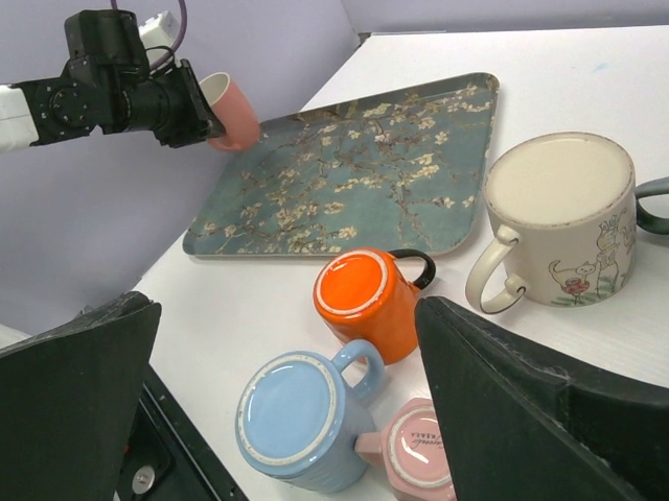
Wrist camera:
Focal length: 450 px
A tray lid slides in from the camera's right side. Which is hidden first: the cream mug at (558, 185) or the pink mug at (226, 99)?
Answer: the cream mug
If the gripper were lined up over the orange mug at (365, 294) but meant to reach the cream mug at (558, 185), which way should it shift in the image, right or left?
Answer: right
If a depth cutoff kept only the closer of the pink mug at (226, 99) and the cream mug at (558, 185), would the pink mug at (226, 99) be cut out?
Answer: yes
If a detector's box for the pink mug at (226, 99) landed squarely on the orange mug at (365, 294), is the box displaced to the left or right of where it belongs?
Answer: right
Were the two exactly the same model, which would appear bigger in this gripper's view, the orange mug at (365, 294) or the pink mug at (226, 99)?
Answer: the orange mug
